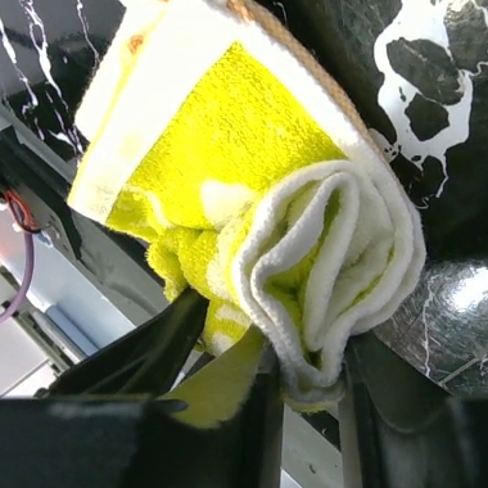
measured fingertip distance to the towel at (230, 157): 4.9 centimeters
